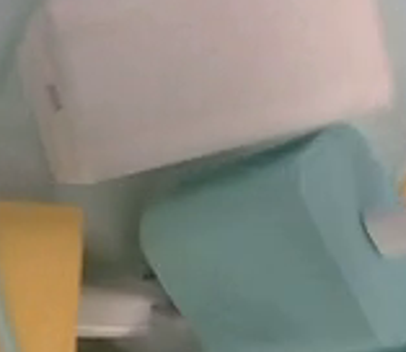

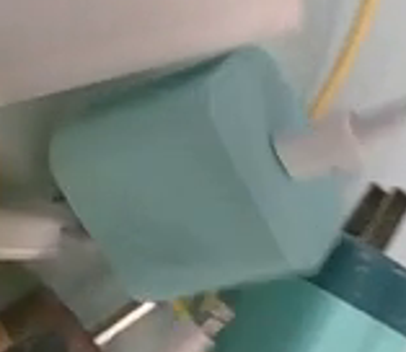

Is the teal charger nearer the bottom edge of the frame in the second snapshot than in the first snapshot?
no
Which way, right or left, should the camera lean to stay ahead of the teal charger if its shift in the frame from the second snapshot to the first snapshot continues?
right
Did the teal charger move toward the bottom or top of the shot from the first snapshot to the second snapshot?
top
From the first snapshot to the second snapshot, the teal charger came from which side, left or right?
right
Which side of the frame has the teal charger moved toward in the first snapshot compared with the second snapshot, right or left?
right
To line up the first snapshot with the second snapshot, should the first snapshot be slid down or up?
up
